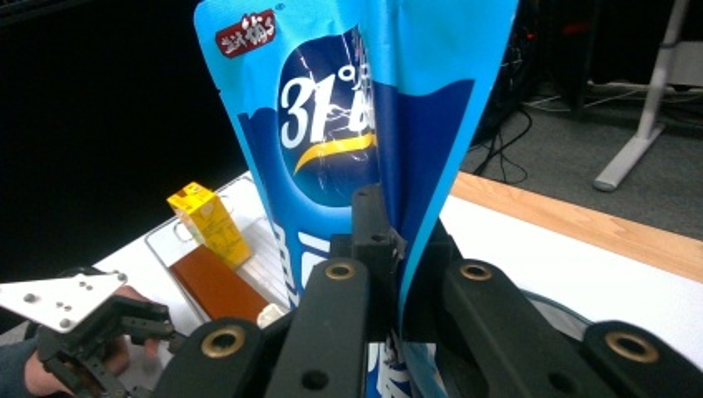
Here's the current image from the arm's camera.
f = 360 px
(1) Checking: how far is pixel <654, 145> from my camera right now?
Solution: 56.8 inches
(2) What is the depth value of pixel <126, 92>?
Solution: 43.7 inches
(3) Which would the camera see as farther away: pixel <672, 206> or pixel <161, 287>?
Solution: Pixel <672, 206>
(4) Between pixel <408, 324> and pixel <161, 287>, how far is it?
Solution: 19.6 inches
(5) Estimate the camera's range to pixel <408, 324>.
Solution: 3.3 inches
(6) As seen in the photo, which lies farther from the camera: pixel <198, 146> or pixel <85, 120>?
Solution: Pixel <198, 146>
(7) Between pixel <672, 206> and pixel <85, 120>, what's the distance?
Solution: 74.1 inches
